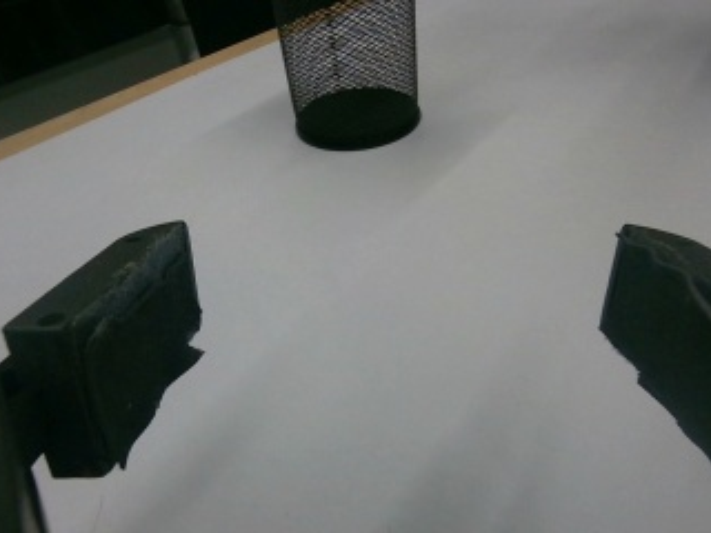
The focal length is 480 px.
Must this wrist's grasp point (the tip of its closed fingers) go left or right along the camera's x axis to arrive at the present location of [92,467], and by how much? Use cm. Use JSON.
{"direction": "left", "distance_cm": 5.1}

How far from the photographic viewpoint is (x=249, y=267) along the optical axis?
225 mm

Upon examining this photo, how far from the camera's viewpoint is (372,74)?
27.5 cm

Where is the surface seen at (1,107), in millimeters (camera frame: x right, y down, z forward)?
(-1043, -468, 1439)

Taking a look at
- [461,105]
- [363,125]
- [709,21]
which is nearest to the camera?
[363,125]

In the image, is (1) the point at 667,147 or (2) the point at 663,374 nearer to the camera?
(2) the point at 663,374

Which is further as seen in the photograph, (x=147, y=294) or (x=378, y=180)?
(x=378, y=180)

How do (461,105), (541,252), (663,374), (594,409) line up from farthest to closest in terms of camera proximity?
(461,105) > (541,252) > (594,409) > (663,374)

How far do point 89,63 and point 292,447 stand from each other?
5.936ft

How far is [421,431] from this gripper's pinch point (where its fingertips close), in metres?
0.066

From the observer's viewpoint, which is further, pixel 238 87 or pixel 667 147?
pixel 238 87

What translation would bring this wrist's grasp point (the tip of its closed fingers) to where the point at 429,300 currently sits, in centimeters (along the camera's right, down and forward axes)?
(1.8, 1.2, 8.5)

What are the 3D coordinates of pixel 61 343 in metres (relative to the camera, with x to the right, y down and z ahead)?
(-0.039, 0.010, 0.064)

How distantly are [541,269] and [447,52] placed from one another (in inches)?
11.06

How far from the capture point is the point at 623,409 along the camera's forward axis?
0.150m

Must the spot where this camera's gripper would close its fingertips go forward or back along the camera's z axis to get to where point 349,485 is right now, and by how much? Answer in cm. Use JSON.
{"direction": "forward", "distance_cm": 3.1}

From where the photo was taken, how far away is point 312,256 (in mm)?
226

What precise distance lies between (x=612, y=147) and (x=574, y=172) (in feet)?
0.121

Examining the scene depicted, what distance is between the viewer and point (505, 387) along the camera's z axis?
16.1cm

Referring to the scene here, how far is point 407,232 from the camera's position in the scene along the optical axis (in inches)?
9.13

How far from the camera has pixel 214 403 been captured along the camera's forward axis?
171 mm

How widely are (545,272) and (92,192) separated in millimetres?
265

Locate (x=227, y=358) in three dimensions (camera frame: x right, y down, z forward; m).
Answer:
(-0.048, 0.035, 0.185)

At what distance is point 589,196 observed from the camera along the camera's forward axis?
23.7cm

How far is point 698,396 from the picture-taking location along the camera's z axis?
73mm

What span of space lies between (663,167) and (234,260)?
0.227m

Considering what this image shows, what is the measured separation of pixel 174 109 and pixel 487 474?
0.358 metres
